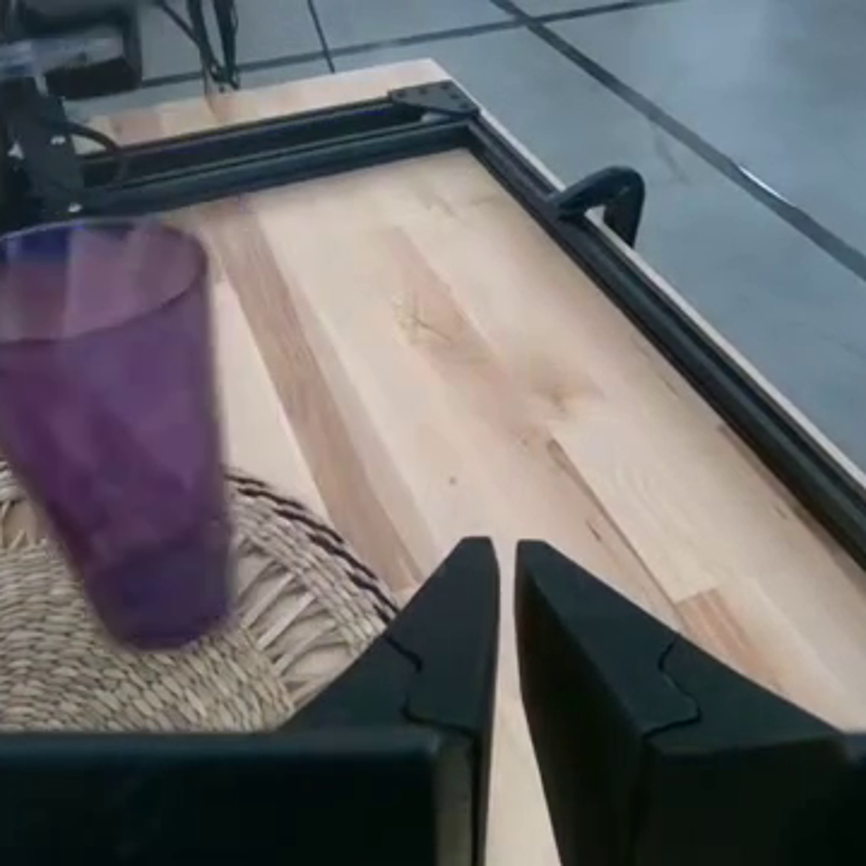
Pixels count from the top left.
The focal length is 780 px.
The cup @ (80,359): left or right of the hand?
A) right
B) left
B) left

